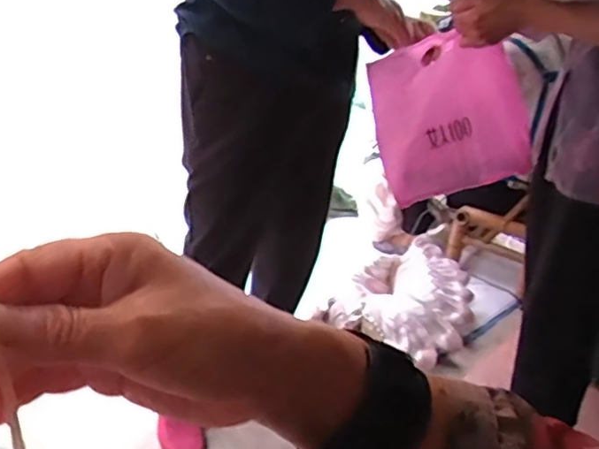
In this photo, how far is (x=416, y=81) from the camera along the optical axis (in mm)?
1075

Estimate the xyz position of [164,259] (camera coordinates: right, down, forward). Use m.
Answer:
(-0.050, 0.013, 0.222)

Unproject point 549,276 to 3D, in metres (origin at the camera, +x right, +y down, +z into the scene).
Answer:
(0.583, 0.121, 1.397)

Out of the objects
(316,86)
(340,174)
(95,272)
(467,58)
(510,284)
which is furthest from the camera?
(340,174)

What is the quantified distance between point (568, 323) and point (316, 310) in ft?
2.12

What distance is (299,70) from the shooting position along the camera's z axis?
111.1 cm

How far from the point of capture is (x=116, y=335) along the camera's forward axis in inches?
7.92

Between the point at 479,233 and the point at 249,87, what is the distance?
1299 mm

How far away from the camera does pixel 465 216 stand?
2.10 metres

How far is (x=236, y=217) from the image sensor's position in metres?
1.40

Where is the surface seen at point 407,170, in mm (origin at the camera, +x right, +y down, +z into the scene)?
(199, -100, 1110)

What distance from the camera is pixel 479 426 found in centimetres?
27.2

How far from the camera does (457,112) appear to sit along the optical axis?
1.04m

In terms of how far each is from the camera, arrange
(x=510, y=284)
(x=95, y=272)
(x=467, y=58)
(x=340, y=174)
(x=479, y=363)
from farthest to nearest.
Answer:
(x=340, y=174) → (x=510, y=284) → (x=479, y=363) → (x=467, y=58) → (x=95, y=272)

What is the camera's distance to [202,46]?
1.08 meters

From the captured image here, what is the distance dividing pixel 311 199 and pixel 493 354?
784 mm

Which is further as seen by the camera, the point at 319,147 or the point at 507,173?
the point at 319,147

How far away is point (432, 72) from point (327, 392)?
0.91 m

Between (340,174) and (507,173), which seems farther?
(340,174)

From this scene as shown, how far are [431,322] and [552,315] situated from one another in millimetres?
324

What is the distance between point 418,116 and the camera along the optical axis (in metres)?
1.07

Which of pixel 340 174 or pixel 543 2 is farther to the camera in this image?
pixel 340 174

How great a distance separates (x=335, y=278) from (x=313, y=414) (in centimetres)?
149.1
